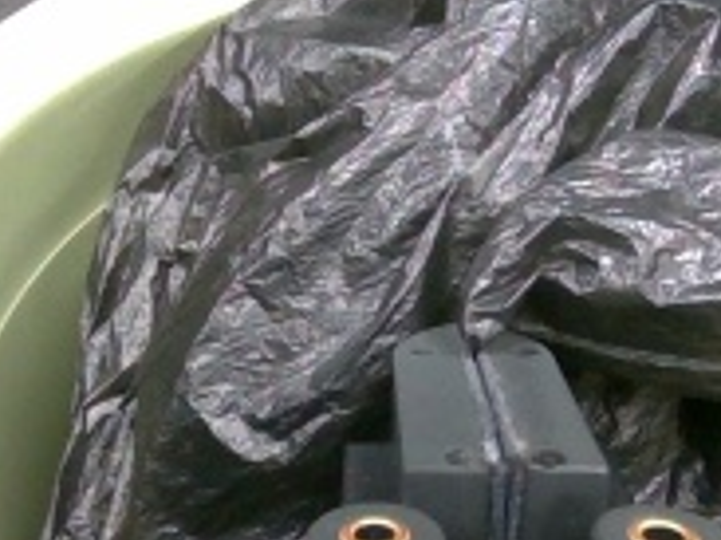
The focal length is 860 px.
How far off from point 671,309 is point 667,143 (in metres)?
0.033

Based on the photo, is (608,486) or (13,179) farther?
(13,179)

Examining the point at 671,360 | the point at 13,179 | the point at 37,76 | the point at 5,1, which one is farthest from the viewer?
the point at 5,1

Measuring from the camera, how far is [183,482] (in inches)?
4.19

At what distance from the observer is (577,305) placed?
0.342 ft

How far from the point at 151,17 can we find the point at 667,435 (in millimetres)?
539

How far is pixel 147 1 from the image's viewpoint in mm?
598

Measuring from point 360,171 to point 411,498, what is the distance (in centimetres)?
6.5

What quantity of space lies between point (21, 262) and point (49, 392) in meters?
0.028

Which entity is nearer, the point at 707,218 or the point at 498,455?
the point at 498,455

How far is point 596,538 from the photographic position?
6.9cm

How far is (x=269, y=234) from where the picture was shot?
127 mm

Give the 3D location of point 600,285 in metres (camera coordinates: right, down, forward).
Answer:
(0.029, 0.002, 0.102)

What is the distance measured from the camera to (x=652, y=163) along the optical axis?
11.8cm

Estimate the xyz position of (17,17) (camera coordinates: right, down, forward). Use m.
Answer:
(-0.222, -0.163, 0.576)

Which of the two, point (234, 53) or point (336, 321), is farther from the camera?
point (234, 53)

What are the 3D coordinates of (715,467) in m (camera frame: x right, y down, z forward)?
(0.046, 0.025, 0.107)

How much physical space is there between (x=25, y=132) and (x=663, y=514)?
14.7 centimetres

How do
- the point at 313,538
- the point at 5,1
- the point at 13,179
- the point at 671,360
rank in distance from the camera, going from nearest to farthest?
the point at 313,538
the point at 671,360
the point at 13,179
the point at 5,1

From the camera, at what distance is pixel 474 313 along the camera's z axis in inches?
4.32

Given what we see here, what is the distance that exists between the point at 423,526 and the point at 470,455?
0.012m

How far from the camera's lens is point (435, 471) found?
78mm

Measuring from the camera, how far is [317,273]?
0.122m
